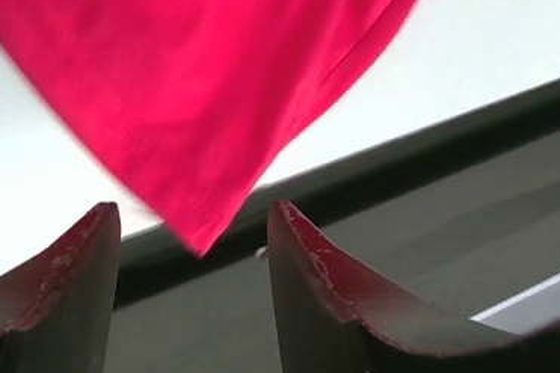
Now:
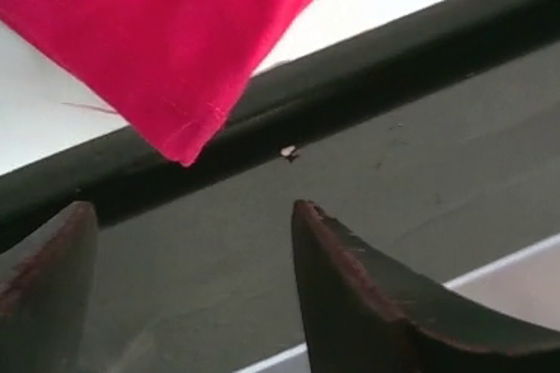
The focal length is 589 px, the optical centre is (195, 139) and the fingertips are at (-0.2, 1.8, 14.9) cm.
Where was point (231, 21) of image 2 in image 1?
[239, 156]
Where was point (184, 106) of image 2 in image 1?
[206, 212]
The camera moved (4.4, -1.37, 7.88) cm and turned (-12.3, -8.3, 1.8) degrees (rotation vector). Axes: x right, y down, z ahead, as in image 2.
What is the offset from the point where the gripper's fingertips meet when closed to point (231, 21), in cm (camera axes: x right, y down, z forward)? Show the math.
Same point in image 1: (239, 156)
Lens distortion: small
Corrected for the turn = (239, 156) rotated by (12.3, 8.3, -1.8) degrees = (327, 24)
Shift in x = 327 - 231 = 96 px
Pixels from centre = 327 - 195 = 132 px
Depth = (focal length * move right - pixels from centre * move ahead) / shift = (589 * 4.4 - 132 * 7.88) / 96 = (2591.6 - 1040.16) / 96 = 1551.44 / 96 = 16.2 cm
Right of the camera = (x - centre x) * depth / focal length = (231 - 195) * 16.2 / 589 = 1.0 cm
Down from the camera = (y - centre y) * depth / focal length = (21 - 139) * 16.2 / 589 = -3.2 cm
Offset = (right, down, depth) - fingertips = (1.0, -3.2, 16.2) - (-0.2, 1.8, 14.9) = (1.2, -5.0, 1.3) cm
Between the fingers? no
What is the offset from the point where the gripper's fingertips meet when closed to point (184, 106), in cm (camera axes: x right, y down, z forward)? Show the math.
Same point in image 1: (206, 212)
Lens distortion: small
Corrected for the turn = (206, 212) rotated by (12.3, 8.3, -1.8) degrees = (293, 83)
Shift in x = 293 - 184 = 109 px
Pixels from centre = 293 - 195 = 98 px
Depth = (focal length * move right - pixels from centre * move ahead) / shift = (589 * 4.4 - 98 * 7.88) / 109 = (2591.6 - 772.24) / 109 = 1819.36 / 109 = 16.7 cm
Right of the camera = (x - centre x) * depth / focal length = (184 - 195) * 16.7 / 589 = -0.3 cm
Down from the camera = (y - centre y) * depth / focal length = (106 - 139) * 16.7 / 589 = -0.9 cm
Offset = (right, down, depth) - fingertips = (-0.3, -0.9, 16.7) - (-0.2, 1.8, 14.9) = (-0.1, -2.7, 1.8) cm
Between the fingers? no
